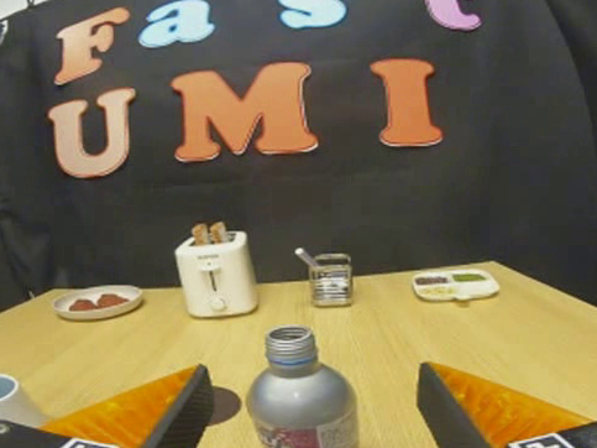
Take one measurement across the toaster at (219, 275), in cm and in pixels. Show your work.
True size ≈ 13.5 cm
Edges: (181, 282), (253, 269)
Apparent size = sqrt((253 - 181)^2 + (282 - 269)^2) = 73 px
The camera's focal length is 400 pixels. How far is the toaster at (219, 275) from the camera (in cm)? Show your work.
Distance from the camera = focal length * true size / apparent size = 400 * 13.5 / 73 = 74.0 cm
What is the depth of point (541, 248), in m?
0.904
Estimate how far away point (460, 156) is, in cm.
90.9
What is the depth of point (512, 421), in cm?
9.1
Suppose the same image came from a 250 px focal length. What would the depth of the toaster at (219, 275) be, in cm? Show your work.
Distance from the camera = focal length * true size / apparent size = 250 * 13.5 / 73 = 46.2 cm
